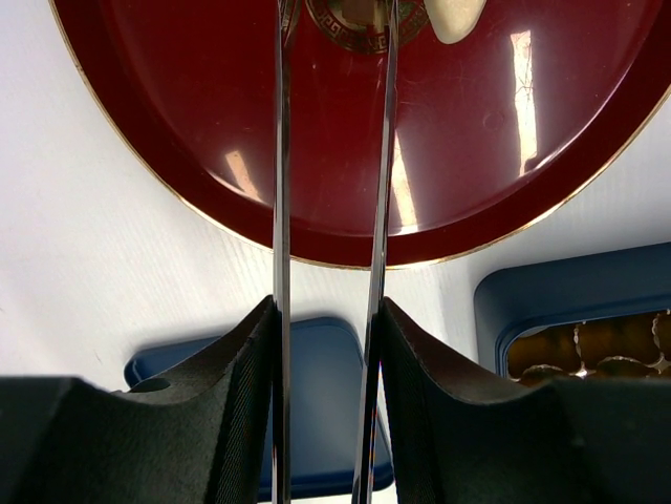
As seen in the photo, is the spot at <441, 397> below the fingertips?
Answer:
Yes.
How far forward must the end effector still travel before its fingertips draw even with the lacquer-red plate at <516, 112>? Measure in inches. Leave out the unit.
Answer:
4.7
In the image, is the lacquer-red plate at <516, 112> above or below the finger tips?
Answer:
Above.
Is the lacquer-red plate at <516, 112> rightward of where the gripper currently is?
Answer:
Yes.
